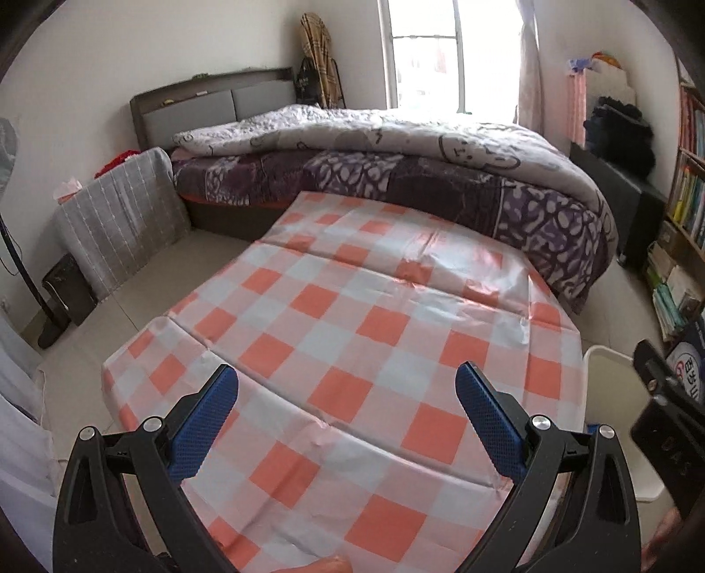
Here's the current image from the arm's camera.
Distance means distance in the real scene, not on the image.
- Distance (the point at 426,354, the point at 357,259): 213 mm
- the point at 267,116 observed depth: 1507 mm
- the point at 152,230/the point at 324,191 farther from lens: the point at 152,230
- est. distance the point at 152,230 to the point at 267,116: 1069 mm
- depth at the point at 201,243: 1192 mm
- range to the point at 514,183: 499 mm
